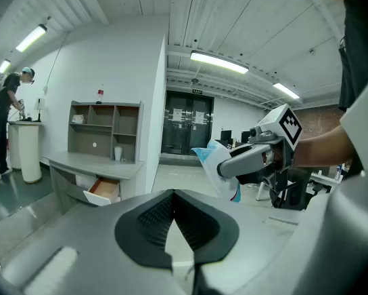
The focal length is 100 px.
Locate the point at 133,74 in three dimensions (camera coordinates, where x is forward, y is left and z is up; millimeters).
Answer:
(899, 552, 818)

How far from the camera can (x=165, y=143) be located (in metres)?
3.67

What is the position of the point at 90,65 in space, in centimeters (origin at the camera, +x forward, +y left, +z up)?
(75.9, 119.2, 105.1)

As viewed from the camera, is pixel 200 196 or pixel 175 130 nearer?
pixel 200 196

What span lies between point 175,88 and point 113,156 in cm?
335.2

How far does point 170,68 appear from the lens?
2.30 m

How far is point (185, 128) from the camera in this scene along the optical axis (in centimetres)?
370.7

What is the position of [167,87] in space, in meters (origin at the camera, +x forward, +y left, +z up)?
(3.278, 0.567, 2.163)

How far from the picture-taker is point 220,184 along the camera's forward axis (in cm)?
17.9

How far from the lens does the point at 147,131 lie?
3.363 ft

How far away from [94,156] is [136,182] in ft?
1.81

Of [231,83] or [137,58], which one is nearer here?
[137,58]

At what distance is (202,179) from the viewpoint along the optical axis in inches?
100.41

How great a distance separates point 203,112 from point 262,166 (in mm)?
3911

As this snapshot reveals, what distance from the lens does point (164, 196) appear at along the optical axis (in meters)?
0.10

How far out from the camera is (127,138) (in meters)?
1.00

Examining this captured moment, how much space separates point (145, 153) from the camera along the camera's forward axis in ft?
3.46

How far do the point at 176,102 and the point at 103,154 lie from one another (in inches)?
125.55

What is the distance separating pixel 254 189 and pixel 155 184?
2267 millimetres

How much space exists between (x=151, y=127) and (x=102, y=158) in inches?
24.98

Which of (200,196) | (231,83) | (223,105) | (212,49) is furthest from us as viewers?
(223,105)

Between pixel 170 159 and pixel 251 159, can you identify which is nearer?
pixel 251 159

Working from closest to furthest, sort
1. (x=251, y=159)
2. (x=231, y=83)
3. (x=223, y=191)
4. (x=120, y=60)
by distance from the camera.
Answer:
(x=251, y=159), (x=223, y=191), (x=120, y=60), (x=231, y=83)
